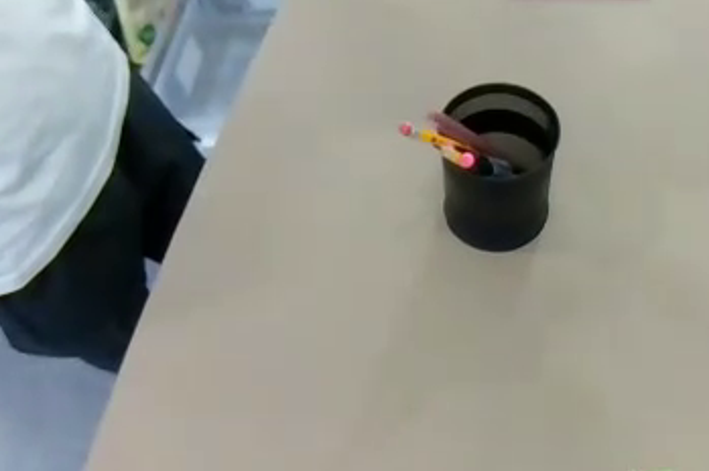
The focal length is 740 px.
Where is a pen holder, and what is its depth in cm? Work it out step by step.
Pixel: (498, 212)
Edge pixels: (497, 251), (504, 84)
Size in pixels = sqrt((504 - 497)**2 + (251 - 84)**2) = 167 px
Physical size ~ 12.4 cm
Depth = focal length * physical size / size in pixels = 740 * 12.4 / 167 = 54.9 cm
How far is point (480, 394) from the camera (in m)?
0.513
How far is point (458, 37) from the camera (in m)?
0.651
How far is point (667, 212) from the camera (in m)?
0.560
